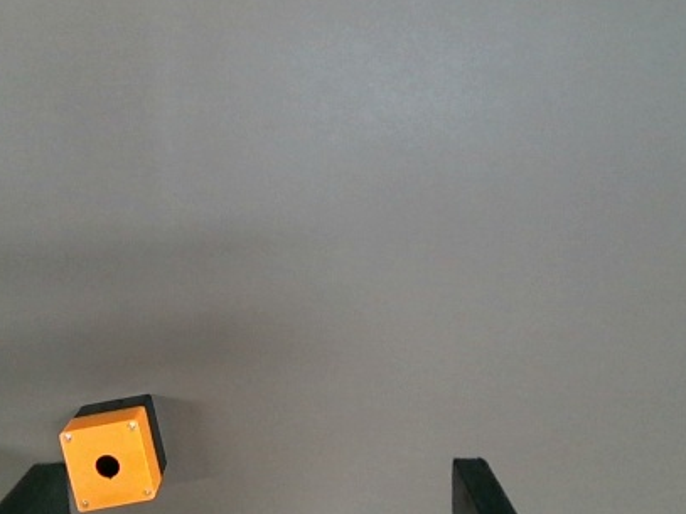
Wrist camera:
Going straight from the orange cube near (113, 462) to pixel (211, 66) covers 37.6 cm.
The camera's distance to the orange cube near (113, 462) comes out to 59.7 cm.
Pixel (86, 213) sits 60.0 cm from the camera.
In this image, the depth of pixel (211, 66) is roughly 58.5 cm.
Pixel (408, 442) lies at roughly 66.5 cm from the camera.
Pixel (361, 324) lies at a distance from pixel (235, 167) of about 19.3 cm.
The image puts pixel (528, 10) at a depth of 59.7 cm.
